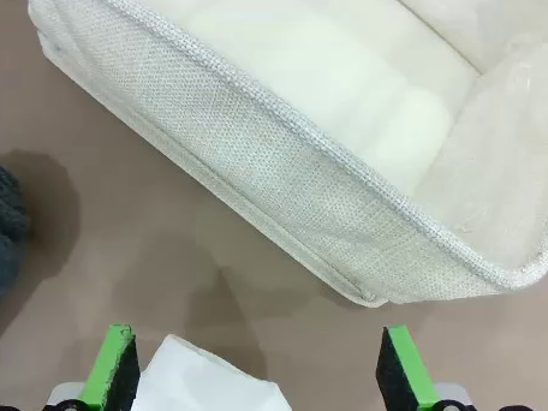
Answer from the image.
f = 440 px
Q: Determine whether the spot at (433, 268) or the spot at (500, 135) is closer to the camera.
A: Looks like the spot at (433, 268).
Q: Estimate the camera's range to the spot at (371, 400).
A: 248 mm, roughly.
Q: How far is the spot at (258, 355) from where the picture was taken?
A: About 239 mm from the camera.
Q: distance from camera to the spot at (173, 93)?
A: The depth is 160 mm.
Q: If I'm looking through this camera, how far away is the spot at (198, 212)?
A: 243 mm or so.
